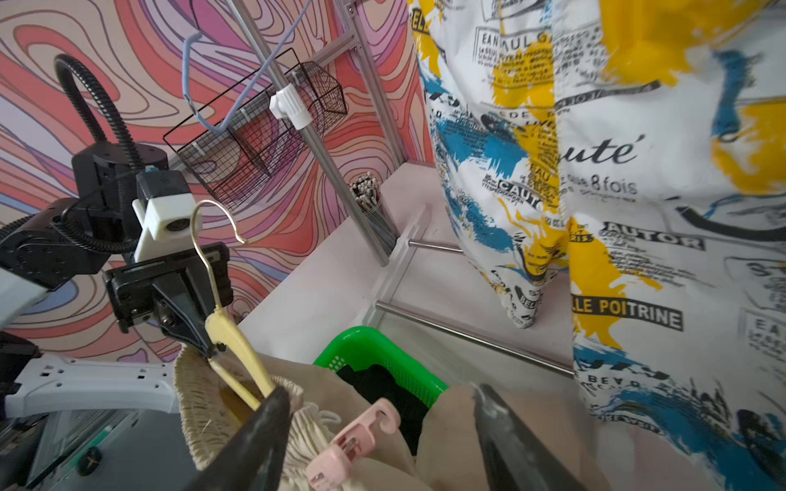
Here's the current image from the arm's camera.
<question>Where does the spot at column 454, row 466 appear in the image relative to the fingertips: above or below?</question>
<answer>Below.</answer>
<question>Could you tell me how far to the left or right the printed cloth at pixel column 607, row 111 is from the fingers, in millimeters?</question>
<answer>158 mm to the right.</answer>
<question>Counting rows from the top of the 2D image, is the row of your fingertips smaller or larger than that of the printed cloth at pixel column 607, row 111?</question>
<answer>Larger.</answer>
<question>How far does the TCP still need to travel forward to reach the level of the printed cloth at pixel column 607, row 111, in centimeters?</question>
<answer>15.1 cm.</answer>
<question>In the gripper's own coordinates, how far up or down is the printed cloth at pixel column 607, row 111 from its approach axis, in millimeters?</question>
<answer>80 mm up.</answer>
